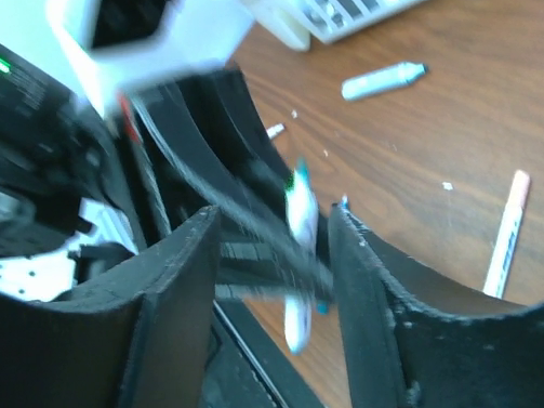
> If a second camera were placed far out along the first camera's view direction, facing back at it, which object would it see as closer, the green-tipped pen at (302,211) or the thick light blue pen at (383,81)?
The thick light blue pen.
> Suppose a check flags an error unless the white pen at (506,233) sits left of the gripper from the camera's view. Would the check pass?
No.
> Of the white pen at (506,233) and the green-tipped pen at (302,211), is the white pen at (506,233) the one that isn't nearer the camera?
Yes.
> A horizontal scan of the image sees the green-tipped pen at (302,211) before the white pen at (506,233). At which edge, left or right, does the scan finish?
Right.
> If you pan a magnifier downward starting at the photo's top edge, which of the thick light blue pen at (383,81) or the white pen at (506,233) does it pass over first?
The thick light blue pen.
